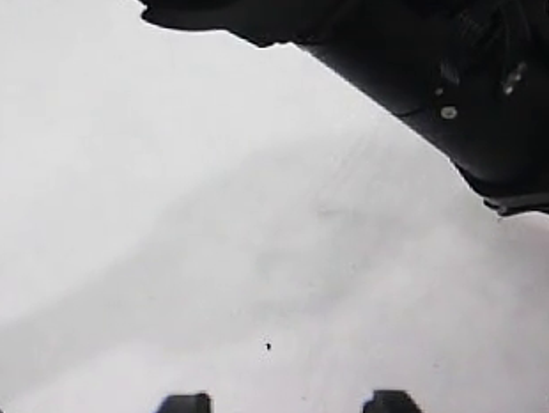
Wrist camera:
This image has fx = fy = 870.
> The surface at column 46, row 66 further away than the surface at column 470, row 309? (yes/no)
yes
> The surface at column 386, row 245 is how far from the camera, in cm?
45.2 cm
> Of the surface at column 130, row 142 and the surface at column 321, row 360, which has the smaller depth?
the surface at column 321, row 360
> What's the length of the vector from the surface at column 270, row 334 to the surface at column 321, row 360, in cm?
3.4 cm
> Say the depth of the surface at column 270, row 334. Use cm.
45.4 cm
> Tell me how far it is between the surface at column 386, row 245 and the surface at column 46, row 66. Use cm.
31.9 cm
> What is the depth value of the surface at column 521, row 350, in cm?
39.7 cm
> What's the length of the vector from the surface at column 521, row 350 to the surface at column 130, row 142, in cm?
28.8 cm
